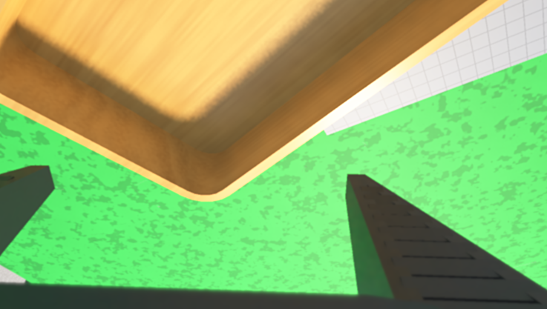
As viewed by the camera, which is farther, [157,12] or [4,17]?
[157,12]

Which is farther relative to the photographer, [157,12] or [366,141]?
[366,141]

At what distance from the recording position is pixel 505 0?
0.145m

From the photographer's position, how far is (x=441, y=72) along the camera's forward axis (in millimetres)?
214

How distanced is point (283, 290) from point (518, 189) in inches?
9.61

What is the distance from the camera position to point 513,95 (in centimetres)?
22.6

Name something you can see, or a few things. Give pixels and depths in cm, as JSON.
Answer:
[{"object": "tray", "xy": [214, 55], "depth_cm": 20.4}]

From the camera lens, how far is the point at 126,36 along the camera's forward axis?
19.7cm

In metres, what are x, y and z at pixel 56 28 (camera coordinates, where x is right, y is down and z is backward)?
(-0.107, -0.062, -0.194)

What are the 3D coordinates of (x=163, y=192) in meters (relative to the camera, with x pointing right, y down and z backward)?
(-0.082, 0.028, -0.293)

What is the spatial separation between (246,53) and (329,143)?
8.6 cm

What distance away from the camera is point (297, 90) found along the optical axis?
22.0 cm

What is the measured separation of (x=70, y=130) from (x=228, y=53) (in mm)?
88

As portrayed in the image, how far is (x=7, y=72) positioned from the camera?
7.35 inches

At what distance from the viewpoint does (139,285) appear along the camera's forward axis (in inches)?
15.81

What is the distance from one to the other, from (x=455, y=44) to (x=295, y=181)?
140mm

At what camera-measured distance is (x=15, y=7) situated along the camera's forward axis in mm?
170

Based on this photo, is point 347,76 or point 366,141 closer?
point 347,76
